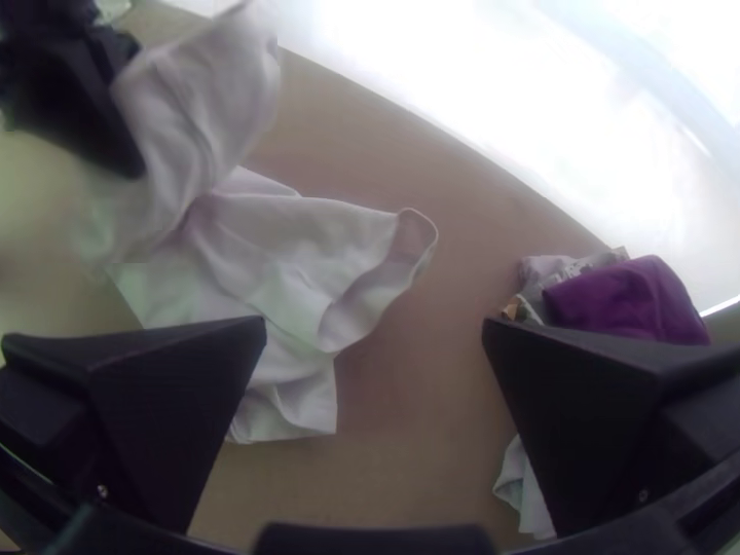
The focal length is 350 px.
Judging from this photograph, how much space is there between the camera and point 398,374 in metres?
0.327

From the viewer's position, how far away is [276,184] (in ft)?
1.198

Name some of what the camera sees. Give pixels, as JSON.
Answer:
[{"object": "t-shirt", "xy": [295, 257]}]

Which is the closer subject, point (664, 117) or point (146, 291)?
point (146, 291)

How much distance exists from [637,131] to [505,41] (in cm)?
26.9

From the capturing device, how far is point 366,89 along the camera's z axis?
17.53 inches

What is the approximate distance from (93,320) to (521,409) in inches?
15.72

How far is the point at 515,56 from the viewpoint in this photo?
0.463 metres

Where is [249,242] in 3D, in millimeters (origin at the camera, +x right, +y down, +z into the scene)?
(-110, -31, 309)

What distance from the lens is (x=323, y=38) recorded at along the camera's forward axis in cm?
54.4

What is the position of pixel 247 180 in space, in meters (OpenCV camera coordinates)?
(-0.133, -0.102, 0.355)

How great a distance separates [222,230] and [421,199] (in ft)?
0.722

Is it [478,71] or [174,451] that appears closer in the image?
[174,451]

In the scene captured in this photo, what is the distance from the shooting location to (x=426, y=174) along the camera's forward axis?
408 millimetres

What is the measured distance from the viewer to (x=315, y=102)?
1.398ft

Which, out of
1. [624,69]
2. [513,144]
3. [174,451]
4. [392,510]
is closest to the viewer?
[174,451]

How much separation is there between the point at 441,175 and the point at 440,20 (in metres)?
0.331

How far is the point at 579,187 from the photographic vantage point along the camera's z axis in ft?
1.791
